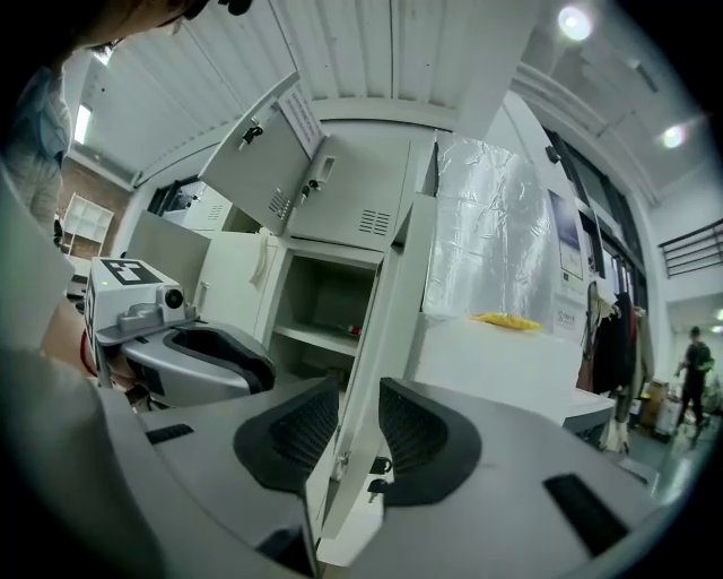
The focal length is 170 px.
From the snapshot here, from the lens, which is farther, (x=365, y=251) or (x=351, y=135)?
(x=351, y=135)

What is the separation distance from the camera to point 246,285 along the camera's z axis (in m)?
0.400

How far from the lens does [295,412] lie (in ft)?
0.218

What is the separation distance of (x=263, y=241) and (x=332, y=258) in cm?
19.9

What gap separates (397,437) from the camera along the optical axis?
83 mm

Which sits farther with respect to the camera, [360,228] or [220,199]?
[220,199]

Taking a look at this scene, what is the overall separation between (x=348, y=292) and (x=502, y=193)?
654 mm

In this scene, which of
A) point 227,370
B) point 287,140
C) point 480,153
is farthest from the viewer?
point 480,153

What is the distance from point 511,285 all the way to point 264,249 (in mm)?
645

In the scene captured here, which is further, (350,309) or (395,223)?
(350,309)

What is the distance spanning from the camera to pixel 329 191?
0.398 metres

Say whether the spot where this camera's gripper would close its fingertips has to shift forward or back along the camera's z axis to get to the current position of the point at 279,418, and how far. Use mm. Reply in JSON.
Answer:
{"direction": "back", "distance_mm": 50}

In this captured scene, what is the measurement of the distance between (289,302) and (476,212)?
60.7 centimetres

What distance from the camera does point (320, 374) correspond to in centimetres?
70.9

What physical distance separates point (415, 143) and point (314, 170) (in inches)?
12.66

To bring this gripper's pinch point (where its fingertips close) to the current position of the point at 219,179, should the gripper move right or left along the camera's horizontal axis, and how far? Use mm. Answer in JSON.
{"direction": "left", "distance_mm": 237}

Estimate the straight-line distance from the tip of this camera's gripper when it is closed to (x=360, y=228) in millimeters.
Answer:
341

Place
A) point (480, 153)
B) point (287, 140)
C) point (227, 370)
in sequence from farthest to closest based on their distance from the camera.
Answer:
point (480, 153), point (287, 140), point (227, 370)

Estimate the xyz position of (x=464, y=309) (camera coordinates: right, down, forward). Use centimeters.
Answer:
(24.7, 3.6, 35.6)

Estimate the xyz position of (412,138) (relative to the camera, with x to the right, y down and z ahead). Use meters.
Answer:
(0.173, -0.490, 0.416)

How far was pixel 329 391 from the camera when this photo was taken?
0.318 ft

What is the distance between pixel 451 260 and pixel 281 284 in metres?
0.426

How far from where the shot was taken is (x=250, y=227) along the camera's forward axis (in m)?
0.551

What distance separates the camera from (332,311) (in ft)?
2.338

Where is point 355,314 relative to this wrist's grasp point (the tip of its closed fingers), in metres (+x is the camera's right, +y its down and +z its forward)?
(-0.004, 0.034, 0.594)

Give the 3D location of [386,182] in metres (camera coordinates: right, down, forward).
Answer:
(0.075, -0.288, 0.394)

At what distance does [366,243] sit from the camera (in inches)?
14.75
